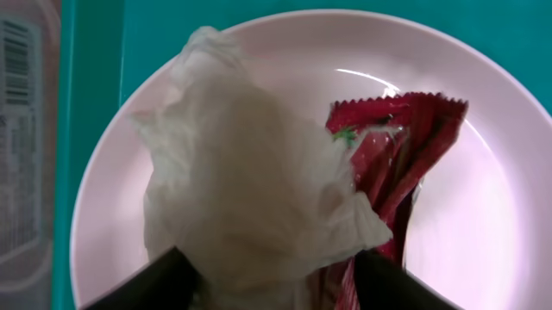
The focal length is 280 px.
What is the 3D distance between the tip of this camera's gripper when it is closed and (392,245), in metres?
0.04

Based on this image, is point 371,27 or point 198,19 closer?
point 371,27

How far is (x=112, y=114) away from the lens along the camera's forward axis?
12.5 centimetres

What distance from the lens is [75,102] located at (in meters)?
0.11

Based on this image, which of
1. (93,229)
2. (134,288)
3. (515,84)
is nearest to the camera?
(134,288)

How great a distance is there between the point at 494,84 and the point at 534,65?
0.04 m

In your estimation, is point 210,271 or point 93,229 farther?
point 93,229

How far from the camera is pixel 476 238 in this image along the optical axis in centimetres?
11.4

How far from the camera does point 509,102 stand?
9.3cm

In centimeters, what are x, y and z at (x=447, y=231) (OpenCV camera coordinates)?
(7.1, 3.1, 11.6)

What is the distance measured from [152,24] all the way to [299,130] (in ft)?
0.27

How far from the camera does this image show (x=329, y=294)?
87 mm

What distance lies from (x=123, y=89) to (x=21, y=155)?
4.5 centimetres

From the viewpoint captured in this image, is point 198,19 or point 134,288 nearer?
point 134,288

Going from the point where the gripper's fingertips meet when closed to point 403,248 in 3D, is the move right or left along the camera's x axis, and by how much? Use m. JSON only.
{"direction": "right", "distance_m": 0.049}

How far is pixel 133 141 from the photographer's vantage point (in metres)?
0.11

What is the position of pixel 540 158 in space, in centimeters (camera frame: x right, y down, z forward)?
(9.0, 0.1, 9.4)

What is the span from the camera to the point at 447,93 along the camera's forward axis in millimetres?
100

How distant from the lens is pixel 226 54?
0.313ft

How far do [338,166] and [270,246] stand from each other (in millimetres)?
33

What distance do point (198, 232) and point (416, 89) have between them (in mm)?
91

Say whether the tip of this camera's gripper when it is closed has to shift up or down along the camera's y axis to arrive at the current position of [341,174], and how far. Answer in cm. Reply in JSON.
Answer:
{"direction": "up", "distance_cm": 2.8}

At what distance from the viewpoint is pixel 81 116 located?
4.62 inches

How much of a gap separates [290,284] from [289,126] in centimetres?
4.8

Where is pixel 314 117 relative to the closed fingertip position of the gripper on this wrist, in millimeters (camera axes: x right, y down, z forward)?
(16, -49, 16)

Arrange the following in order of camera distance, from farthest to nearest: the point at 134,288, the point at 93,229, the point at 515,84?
1. the point at 93,229
2. the point at 515,84
3. the point at 134,288

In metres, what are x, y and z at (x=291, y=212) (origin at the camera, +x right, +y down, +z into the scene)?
(0.004, 0.017, 0.083)
